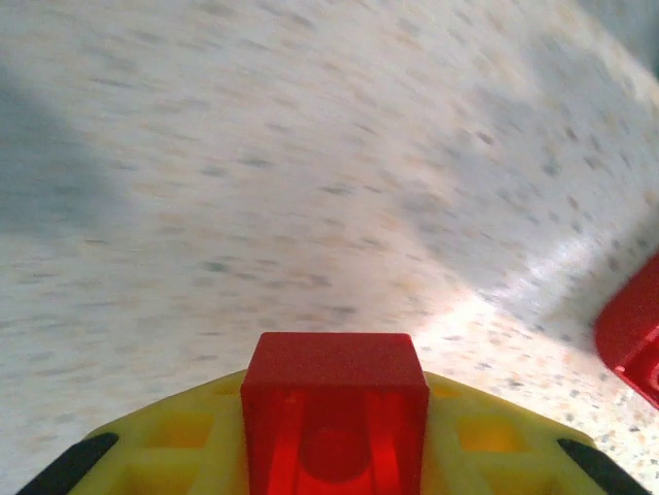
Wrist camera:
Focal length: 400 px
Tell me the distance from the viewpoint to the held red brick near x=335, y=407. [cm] 6.7 cm
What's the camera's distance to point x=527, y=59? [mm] 105 mm
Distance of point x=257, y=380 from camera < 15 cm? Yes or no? Yes
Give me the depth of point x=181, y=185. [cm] 10.9 cm
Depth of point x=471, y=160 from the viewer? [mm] 110 mm
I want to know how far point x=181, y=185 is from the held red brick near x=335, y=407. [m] 0.073 m
